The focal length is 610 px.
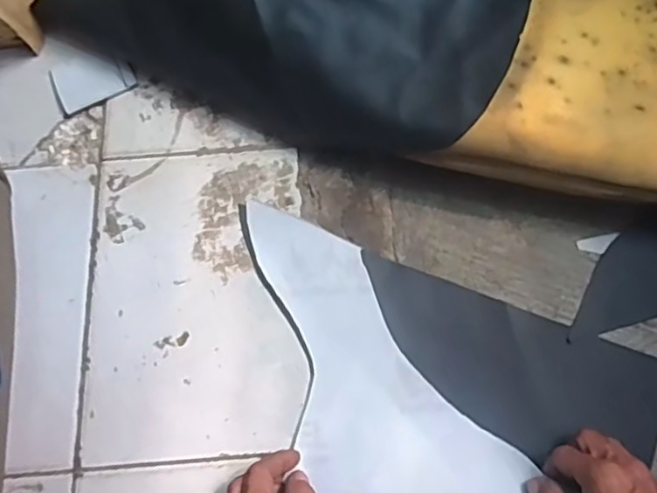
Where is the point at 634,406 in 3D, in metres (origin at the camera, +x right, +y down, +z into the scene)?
(0.281, 0.147, 0.546)

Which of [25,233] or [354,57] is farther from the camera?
[25,233]

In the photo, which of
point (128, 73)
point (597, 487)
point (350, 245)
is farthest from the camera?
point (128, 73)

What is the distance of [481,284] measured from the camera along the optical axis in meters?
0.590

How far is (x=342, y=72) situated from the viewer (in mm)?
551

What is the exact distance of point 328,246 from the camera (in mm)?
606

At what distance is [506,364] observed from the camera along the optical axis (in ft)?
1.870

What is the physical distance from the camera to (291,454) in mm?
554

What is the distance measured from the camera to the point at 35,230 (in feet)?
2.129

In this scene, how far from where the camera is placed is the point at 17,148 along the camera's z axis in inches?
26.55

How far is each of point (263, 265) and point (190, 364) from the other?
0.369ft

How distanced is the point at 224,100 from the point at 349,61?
0.153 m

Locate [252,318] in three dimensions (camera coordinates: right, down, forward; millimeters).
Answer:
(-71, 67, 604)

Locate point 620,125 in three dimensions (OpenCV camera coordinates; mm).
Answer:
(254, -105, 503)

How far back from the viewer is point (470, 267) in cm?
59.7

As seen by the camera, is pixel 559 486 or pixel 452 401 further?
pixel 452 401

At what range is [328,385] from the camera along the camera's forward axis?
1.898 feet

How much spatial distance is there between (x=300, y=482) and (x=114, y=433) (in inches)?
7.14

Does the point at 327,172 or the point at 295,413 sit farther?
the point at 327,172

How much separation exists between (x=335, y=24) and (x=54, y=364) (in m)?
0.409

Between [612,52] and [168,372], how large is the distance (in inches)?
19.53

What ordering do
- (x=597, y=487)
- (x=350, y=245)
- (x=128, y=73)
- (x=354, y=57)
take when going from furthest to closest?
(x=128, y=73), (x=350, y=245), (x=354, y=57), (x=597, y=487)

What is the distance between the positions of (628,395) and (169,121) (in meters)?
0.530
